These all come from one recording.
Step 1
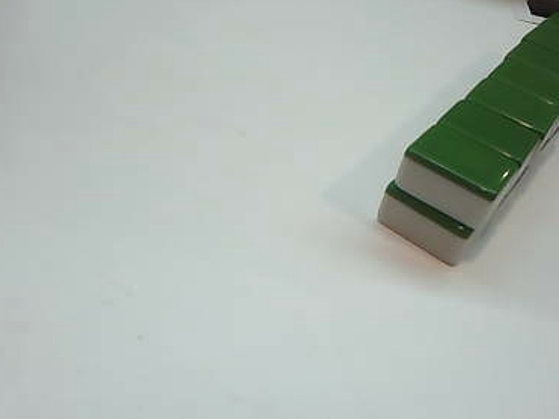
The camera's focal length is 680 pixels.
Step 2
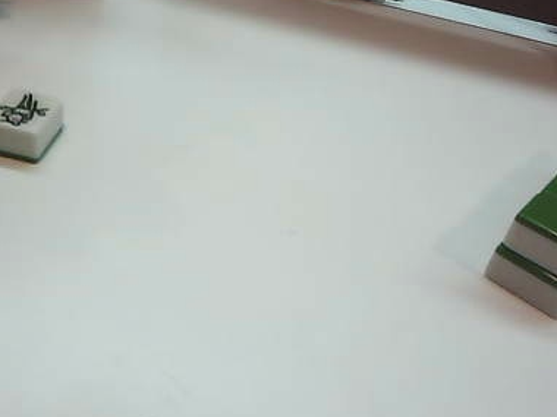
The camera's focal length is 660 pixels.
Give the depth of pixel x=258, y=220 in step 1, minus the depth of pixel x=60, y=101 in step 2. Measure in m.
-0.087m
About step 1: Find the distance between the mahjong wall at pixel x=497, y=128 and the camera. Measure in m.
0.321m
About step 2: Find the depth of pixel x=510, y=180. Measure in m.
0.465m
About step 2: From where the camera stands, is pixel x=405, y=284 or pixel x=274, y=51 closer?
pixel x=405, y=284
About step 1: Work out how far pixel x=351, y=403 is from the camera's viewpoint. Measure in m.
0.245m
